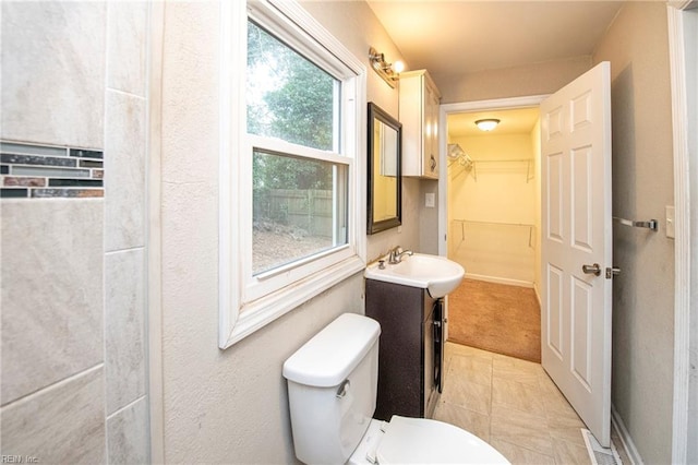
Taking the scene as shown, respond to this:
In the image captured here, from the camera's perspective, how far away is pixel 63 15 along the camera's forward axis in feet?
1.54

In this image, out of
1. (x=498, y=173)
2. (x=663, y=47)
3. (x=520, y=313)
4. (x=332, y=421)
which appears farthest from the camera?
(x=498, y=173)

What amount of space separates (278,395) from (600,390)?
1735mm

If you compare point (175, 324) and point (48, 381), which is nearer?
point (48, 381)

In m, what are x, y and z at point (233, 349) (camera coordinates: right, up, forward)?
(-0.31, -0.32, 0.83)

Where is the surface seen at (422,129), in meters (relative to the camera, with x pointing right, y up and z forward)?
(0.51, 0.71, 2.12)

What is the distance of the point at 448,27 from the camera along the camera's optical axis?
6.31ft

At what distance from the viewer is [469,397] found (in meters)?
2.05

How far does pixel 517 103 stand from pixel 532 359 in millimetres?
2061

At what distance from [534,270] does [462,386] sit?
9.70ft

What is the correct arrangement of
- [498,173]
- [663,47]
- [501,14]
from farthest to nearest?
[498,173]
[501,14]
[663,47]

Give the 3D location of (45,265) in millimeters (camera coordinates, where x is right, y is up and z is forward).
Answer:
(-453, -50, 460)

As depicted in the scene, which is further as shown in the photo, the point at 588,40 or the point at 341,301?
the point at 588,40

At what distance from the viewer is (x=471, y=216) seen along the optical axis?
5.01 meters

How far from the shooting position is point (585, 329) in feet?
5.86

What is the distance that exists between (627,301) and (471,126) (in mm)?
3049

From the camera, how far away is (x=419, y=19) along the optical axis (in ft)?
5.99

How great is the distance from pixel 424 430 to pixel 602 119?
1742 mm

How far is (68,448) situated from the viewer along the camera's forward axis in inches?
19.1

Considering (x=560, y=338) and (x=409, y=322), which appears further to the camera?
(x=560, y=338)

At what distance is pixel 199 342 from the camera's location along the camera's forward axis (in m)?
0.73

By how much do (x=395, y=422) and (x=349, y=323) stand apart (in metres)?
0.43

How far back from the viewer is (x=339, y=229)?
1529 millimetres
